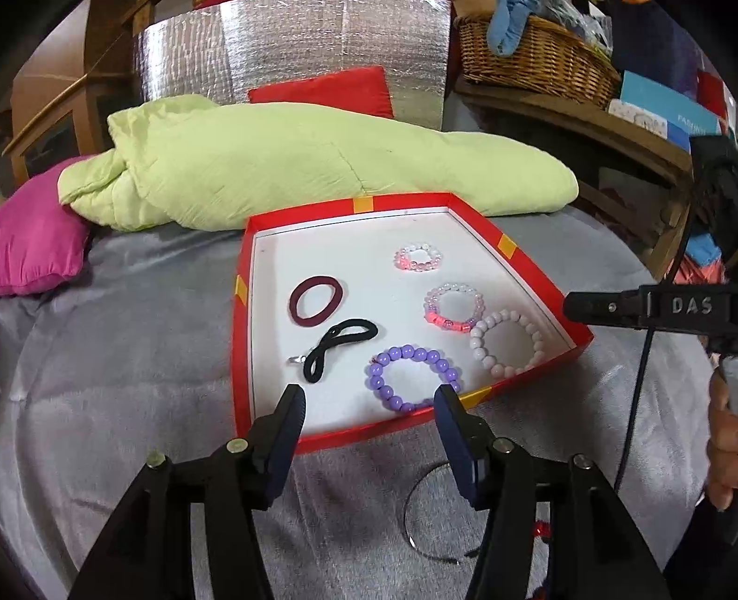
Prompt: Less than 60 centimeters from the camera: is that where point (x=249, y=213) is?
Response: Yes

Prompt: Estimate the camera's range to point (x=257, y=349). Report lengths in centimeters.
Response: Approximately 20.8 centimeters.

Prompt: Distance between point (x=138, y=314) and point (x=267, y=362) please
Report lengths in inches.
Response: Straight line: 7.5 inches.

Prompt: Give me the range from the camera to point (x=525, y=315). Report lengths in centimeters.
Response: About 23.2 centimeters from the camera.

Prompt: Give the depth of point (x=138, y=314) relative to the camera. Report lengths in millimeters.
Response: Depth: 243 millimeters.

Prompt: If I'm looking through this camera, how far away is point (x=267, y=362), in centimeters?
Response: It's 20.0 centimeters away.

